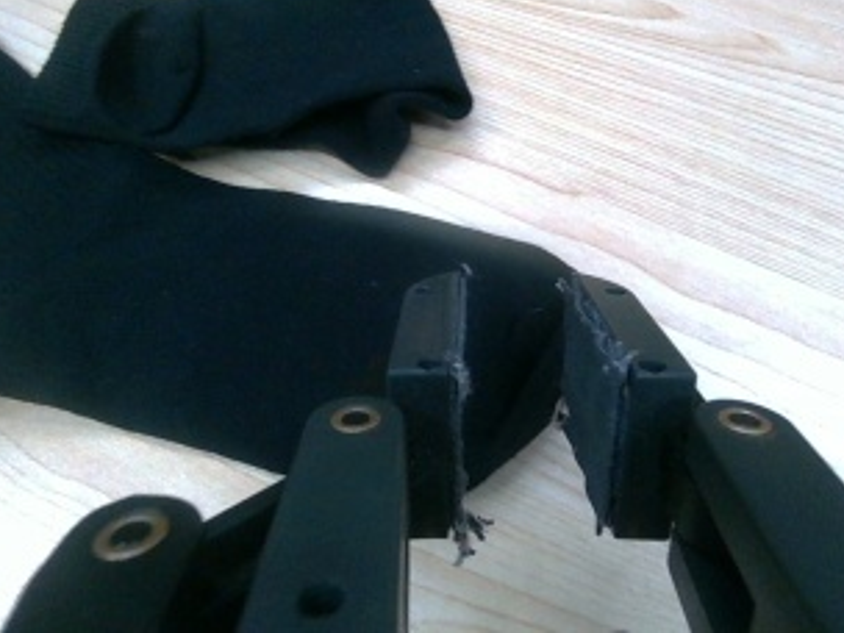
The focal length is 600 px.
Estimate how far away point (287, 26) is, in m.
0.217
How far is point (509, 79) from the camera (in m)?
0.213
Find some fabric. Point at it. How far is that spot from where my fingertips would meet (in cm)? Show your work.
Where the fingertips would meet: pixel (501, 345), depth ≈ 11.2 cm
Fabric: pixel (301, 62), depth ≈ 20.9 cm
Forward = object depth − fingertip depth = 20.9 − 11.2 = 9.7 cm
Right of the fingertips ≈ -6.2 cm
Down from the fingertips ≈ -9.2 cm
Straight-line distance = √(forward² + right² + down²) = √(9.7² + (-6.2)² + (-9.2)²) = 14.7 cm
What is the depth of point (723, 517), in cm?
6.1
